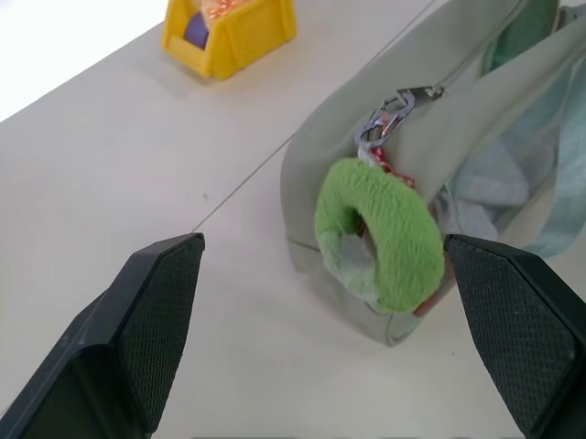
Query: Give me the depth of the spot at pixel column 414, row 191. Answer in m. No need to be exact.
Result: Around 0.14m
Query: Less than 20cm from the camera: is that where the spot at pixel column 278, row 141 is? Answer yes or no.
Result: No
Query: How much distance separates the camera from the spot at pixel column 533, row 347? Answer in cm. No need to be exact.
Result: Around 7cm
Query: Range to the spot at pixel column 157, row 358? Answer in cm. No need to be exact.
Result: Around 7cm
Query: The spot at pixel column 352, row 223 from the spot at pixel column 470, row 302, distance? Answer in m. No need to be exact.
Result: Around 0.08m
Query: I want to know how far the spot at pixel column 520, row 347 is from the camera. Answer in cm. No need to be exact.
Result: Around 7cm
